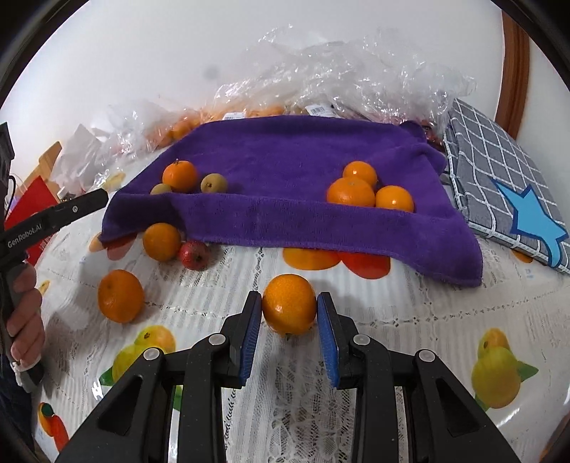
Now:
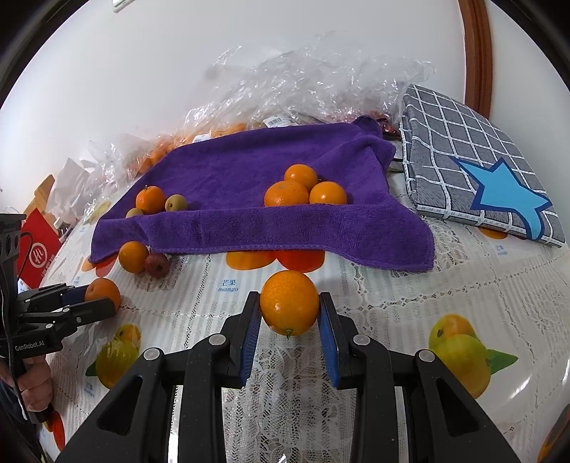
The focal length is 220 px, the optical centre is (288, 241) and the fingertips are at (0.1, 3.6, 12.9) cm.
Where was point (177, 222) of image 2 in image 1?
[226, 207]
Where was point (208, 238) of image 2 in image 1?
[265, 230]
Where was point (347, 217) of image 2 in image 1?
[423, 227]
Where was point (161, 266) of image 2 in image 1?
[201, 257]
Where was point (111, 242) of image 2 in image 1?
[129, 220]
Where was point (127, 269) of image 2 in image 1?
[152, 255]
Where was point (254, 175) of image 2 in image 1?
[301, 163]
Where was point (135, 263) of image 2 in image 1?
[166, 249]
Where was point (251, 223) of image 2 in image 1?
[323, 219]
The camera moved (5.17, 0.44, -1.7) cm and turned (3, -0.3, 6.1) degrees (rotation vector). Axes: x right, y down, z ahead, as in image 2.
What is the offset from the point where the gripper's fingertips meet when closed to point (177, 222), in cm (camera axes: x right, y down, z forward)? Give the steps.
In image 1: (226, 207)
Lens distortion: too large to triangulate
Depth by eye ≈ 17.7 cm
Right of the camera ≈ -9.9 cm
Down from the camera ≈ -1.7 cm
Offset = (right, down, depth) - fingertips = (-9.9, -1.7, 17.7) - (0.1, 3.6, 12.9) = (-10.0, -5.3, 4.8) cm
Between the fingers? no
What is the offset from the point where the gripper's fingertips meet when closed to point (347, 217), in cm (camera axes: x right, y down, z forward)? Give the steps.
In image 1: (423, 227)
Lens distortion: too large to triangulate
Depth by eye ≈ 14.6 cm
Right of the camera = (x - centre x) · depth / focal length = (347 - 288) · 14.6 / 220 = 3.9 cm
Down from the camera = (y - centre y) · depth / focal length = (217 - 241) · 14.6 / 220 = -1.6 cm
Offset = (right, down, depth) - fingertips = (3.9, -1.6, 14.6) - (0.1, 3.6, 12.9) = (3.8, -5.2, 1.7) cm
Between the fingers? no
